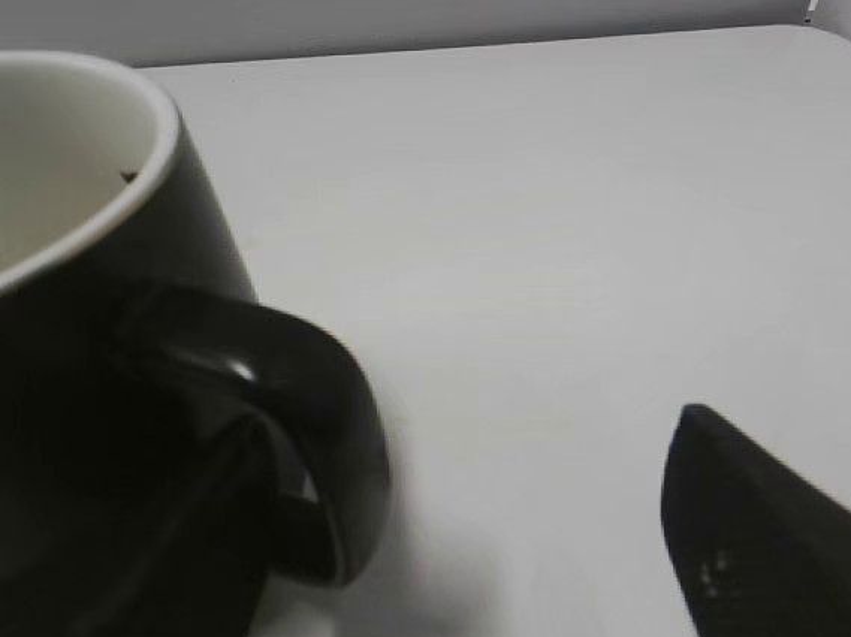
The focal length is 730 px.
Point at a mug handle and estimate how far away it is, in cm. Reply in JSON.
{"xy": [250, 353], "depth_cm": 9.0}
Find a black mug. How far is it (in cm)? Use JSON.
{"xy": [144, 364], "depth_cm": 9.3}
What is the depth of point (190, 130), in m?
0.277
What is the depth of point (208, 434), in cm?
11.1
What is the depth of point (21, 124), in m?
0.134
